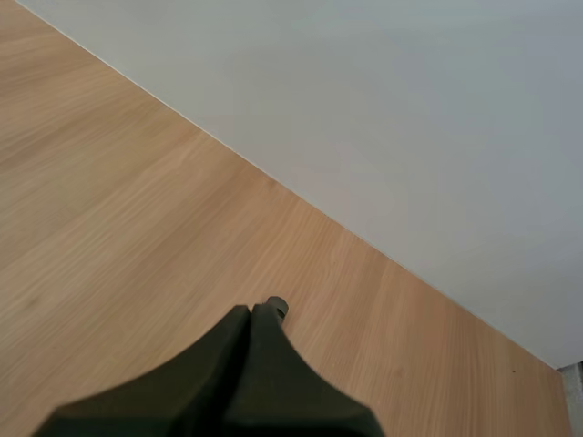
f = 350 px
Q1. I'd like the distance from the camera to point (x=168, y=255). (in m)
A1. It's 0.400 metres away.

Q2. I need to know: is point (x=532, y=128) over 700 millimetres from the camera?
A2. No.

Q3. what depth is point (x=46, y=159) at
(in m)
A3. Roughly 0.407 metres from the viewpoint.

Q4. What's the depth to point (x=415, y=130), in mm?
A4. The camera is 415 millimetres from point (x=415, y=130).

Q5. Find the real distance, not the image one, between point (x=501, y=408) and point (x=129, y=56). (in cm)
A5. Approximately 72.1 centimetres.

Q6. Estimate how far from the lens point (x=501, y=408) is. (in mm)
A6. Estimated at 469 millimetres.

